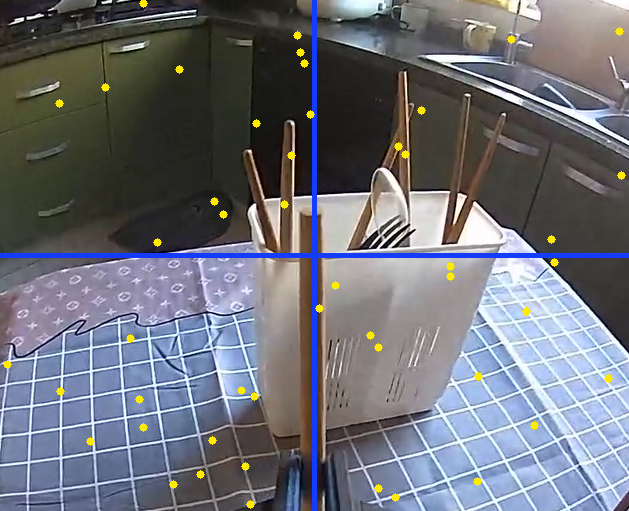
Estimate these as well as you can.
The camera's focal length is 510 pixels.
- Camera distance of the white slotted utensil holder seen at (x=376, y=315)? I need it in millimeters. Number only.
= 287
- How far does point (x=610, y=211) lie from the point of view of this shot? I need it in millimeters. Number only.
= 800
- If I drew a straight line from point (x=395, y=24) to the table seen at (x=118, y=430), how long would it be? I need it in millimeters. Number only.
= 1651
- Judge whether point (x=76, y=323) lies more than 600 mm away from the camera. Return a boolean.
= False
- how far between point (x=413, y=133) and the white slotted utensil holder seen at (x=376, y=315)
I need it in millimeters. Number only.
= 930
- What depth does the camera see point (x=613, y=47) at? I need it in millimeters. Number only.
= 1112
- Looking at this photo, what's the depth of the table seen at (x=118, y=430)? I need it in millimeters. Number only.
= 334
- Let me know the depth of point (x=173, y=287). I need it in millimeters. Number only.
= 478
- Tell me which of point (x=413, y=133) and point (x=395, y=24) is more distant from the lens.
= point (x=395, y=24)
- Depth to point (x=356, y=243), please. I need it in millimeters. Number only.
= 317
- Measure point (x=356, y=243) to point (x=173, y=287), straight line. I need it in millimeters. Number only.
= 232
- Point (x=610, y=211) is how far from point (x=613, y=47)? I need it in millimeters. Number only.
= 648
